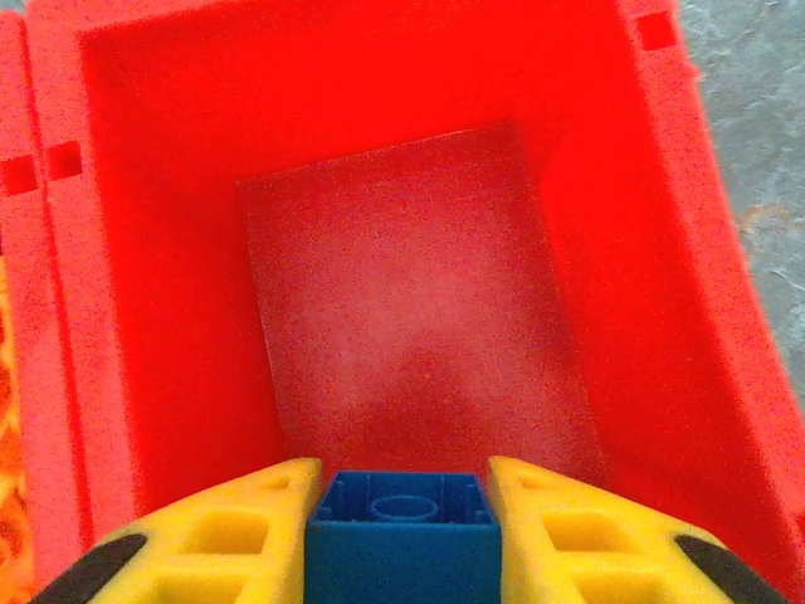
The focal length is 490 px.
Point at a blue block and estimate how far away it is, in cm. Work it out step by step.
Pixel: (403, 539)
Edges: (306, 537), (499, 537)
Size in the image = 499 - 306 = 193 px
Real size ≈ 2.9 cm
Distance from the camera = focal length · real size / size in the image = 490 · 2.9 / 193 = 7.4 cm
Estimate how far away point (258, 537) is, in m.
0.063
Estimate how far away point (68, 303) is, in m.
0.087
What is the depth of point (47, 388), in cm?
8.4
